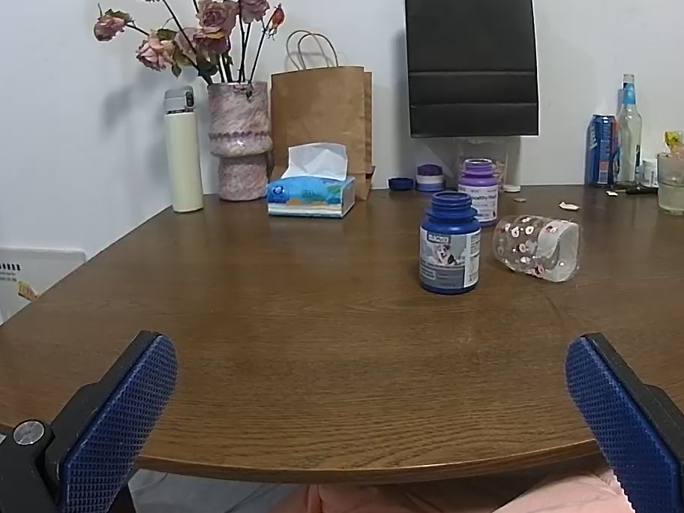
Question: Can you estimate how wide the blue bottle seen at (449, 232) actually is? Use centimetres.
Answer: 6.1 cm

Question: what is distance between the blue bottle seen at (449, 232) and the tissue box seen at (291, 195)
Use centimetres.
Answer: 38.3 cm

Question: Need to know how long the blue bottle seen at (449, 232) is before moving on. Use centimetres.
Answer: 10.4 cm

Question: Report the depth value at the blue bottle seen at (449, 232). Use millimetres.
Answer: 453 mm

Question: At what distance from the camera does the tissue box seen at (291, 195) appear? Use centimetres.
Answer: 77.0 cm

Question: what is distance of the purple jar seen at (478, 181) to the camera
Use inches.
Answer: 27.1 in

